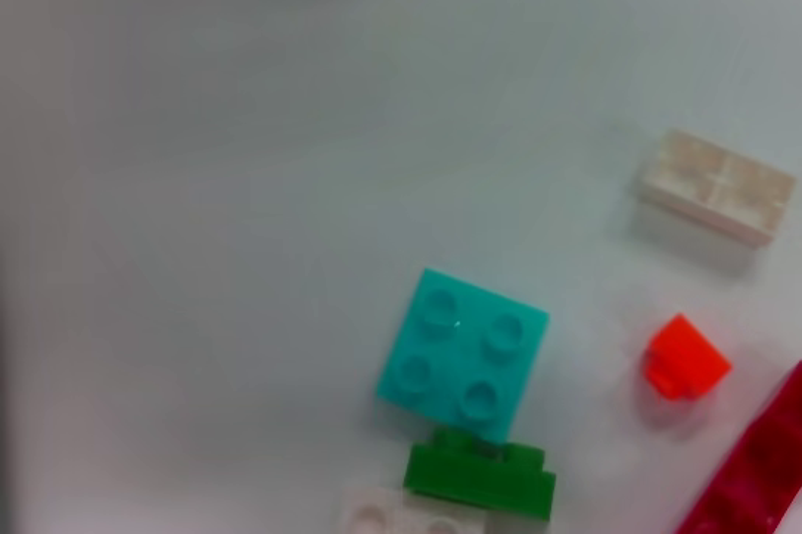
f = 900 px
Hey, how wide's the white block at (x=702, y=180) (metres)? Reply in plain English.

The breadth of the white block at (x=702, y=180) is about 0.017 m.

